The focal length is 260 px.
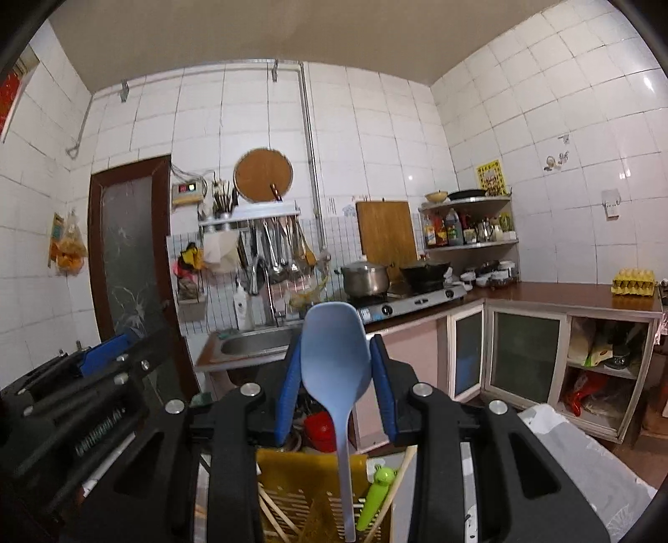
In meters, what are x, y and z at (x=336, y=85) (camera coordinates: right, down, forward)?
(0.010, -1.483, 1.629)

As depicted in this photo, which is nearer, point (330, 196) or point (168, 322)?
point (168, 322)

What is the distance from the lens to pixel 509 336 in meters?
1.17

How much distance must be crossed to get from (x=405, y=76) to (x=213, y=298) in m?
2.46

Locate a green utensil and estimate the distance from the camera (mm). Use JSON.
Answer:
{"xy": [378, 489], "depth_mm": 160}

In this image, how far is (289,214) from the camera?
56.63 inches

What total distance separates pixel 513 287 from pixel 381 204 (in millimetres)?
1082

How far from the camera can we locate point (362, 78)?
1710mm

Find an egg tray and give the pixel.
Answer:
(633, 282)

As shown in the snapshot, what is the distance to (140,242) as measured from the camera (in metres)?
1.23

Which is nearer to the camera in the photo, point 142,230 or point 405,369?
point 405,369

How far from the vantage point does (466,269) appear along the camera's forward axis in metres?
1.93

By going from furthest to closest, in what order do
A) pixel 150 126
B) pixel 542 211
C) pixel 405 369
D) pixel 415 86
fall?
pixel 415 86
pixel 542 211
pixel 150 126
pixel 405 369

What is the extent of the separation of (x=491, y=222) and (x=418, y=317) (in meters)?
1.03

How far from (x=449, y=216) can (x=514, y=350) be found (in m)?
1.06

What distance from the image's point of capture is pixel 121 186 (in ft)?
3.79

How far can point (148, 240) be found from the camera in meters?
1.24

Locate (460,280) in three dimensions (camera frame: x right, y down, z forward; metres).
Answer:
(0.968, 0.045, 1.820)

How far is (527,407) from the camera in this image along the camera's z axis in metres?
0.99

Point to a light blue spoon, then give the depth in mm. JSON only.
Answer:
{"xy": [336, 355], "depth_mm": 105}
